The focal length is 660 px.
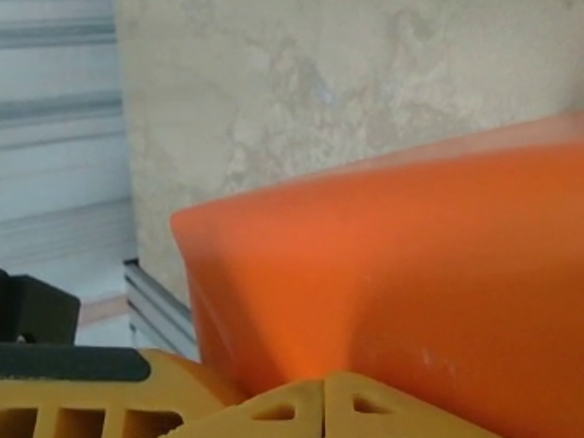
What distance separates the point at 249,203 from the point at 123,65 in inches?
20.80

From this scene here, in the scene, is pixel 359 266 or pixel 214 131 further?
pixel 214 131

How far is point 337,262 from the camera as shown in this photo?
0.10 meters

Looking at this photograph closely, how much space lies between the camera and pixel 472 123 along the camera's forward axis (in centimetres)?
26.8

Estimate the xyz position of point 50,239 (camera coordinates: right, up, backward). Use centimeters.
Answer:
(-24.7, -2.0, -68.4)

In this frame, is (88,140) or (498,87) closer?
(498,87)

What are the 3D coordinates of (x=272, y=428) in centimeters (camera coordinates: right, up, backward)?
(-0.2, -2.4, -7.7)

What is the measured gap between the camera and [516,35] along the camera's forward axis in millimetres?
240

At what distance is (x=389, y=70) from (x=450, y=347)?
242mm

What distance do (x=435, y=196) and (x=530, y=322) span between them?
2.0cm

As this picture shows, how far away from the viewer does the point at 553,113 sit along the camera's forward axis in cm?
23.4

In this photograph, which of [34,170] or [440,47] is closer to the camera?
[440,47]

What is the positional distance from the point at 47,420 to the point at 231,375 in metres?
0.03

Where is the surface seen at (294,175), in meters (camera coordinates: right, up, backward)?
(0.002, 0.027, -0.396)

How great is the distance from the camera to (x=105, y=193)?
27.48 inches

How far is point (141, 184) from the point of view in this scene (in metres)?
0.63

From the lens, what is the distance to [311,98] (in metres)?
0.36

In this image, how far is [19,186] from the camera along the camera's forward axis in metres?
0.65

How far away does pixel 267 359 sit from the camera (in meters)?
0.12

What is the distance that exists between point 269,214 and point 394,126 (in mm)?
207

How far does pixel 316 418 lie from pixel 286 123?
321 mm

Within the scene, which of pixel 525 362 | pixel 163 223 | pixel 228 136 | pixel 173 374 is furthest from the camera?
pixel 163 223

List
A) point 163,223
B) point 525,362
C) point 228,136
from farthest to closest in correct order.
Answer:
point 163,223, point 228,136, point 525,362
